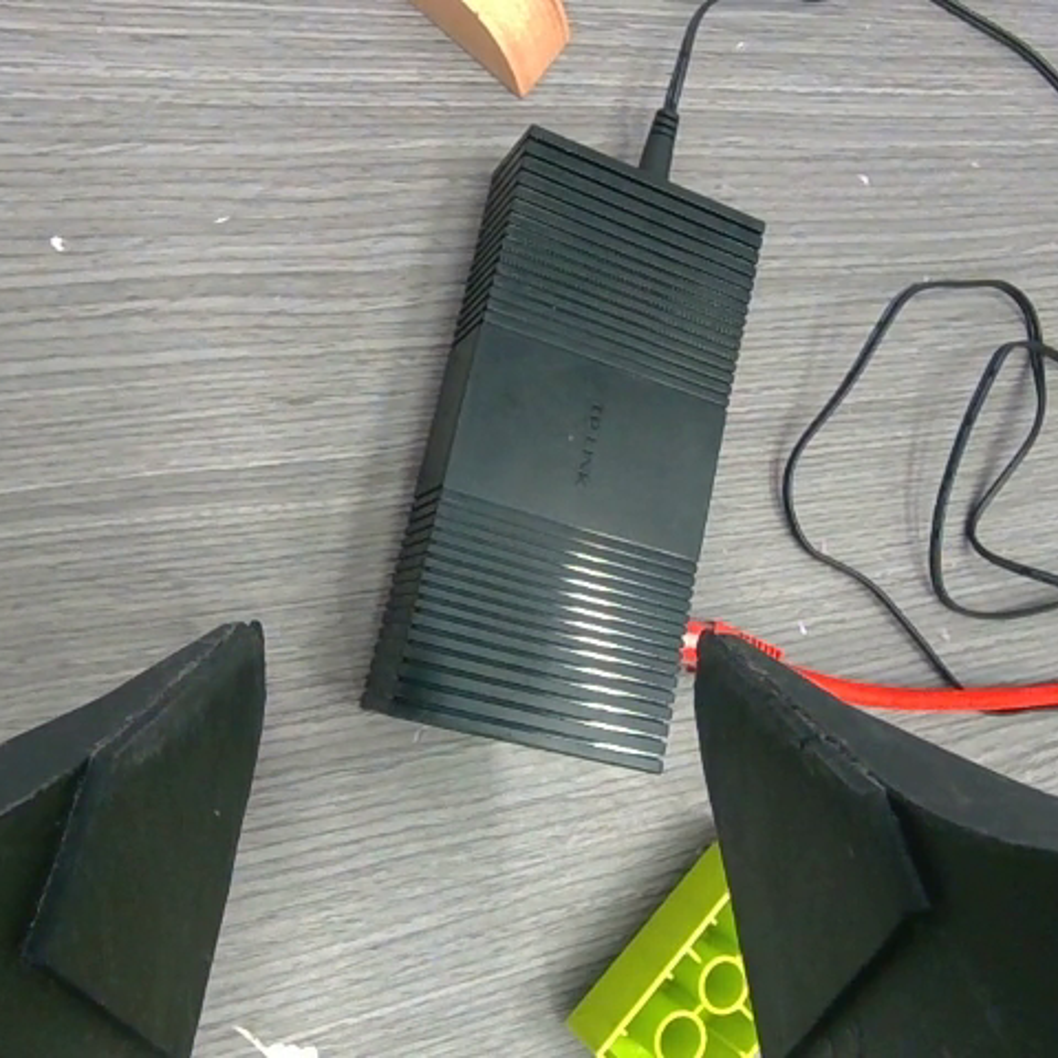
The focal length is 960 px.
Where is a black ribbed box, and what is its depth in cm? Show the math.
Pixel: (580, 441)
Endpoints: (509, 741), (649, 171)
Span in the image = √((649 - 509)² + (741 - 171)²) = 587 px
Physical span ≈ 13.8 cm
Depth = focal length · physical span / span in the image = 960 · 13.8 / 587 = 22.6 cm
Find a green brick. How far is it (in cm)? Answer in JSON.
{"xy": [673, 979], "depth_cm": 22.4}
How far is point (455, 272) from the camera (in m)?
0.239
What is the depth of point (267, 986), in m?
0.208
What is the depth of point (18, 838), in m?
0.073
